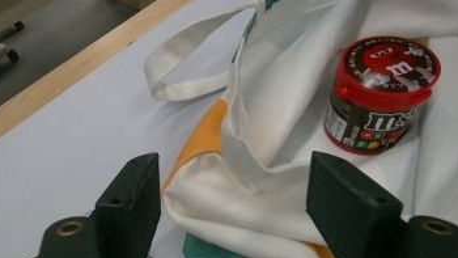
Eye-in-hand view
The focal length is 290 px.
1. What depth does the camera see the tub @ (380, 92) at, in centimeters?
That's 19 centimeters.
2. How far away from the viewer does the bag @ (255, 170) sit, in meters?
0.17 meters, roughly.
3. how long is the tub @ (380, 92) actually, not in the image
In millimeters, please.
91 millimeters, roughly.
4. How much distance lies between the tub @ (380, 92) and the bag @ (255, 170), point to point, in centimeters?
It comes to 10 centimeters.
